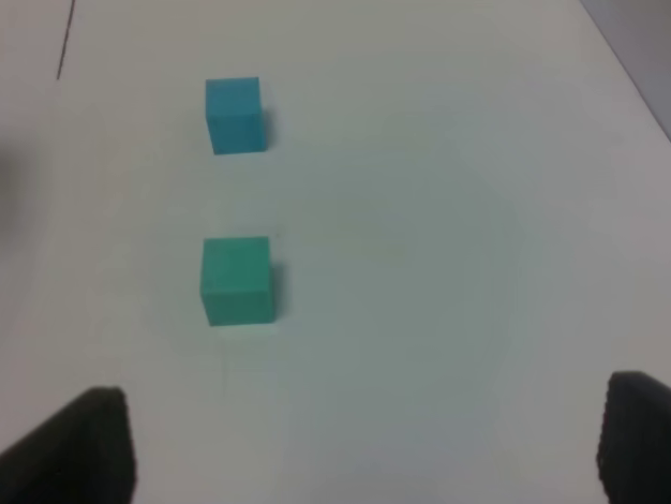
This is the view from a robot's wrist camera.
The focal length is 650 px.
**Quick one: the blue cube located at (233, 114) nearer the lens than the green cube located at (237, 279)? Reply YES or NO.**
NO

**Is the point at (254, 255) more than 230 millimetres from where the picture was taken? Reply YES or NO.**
YES

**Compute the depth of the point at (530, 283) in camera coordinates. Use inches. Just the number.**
17.3

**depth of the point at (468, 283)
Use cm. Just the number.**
43.7

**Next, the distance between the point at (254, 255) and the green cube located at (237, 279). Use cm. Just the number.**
1.9

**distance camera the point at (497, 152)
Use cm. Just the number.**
51.8

